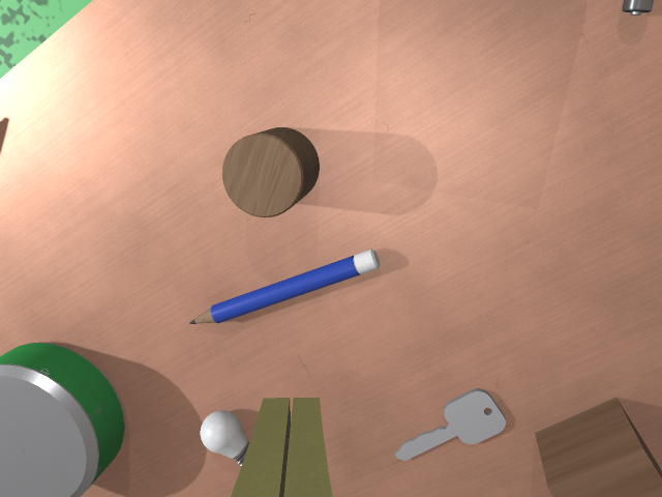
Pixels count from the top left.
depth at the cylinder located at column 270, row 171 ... 24.4 centimetres
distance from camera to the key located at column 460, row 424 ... 29.3 centimetres
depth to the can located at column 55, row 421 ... 30.0 centimetres
